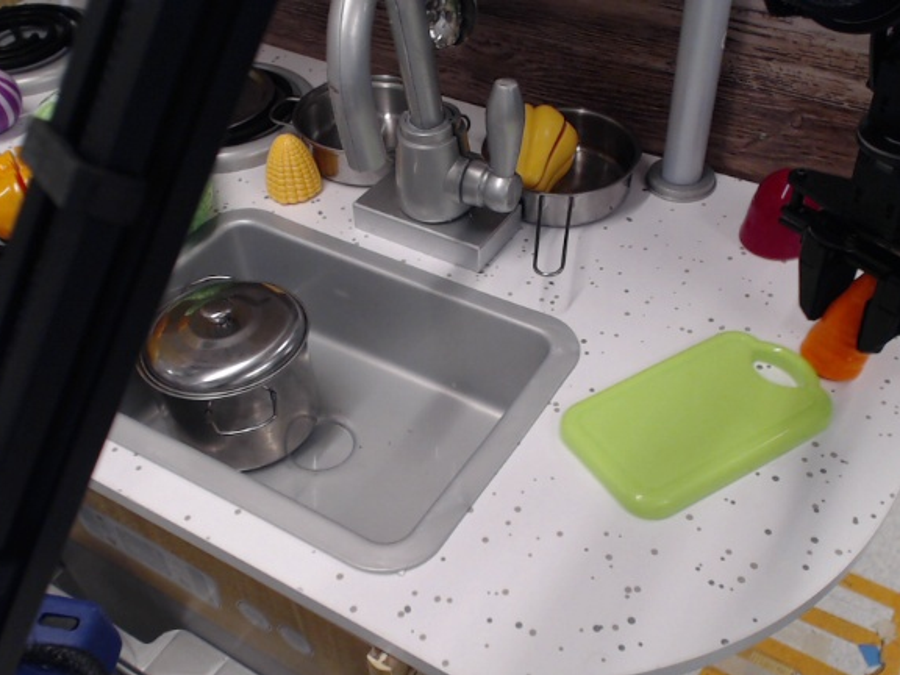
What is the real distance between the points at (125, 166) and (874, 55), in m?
0.333
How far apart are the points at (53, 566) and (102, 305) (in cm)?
5.8
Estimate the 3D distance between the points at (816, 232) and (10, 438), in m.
0.383
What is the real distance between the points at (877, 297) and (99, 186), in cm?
37.4
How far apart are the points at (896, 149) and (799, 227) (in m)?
0.084
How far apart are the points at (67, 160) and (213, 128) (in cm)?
2.4
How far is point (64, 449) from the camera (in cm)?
17.3
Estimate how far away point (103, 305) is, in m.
0.163
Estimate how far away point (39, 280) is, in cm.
15.9
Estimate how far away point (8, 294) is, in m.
0.165
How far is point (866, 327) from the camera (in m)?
0.449
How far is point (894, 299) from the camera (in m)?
0.426
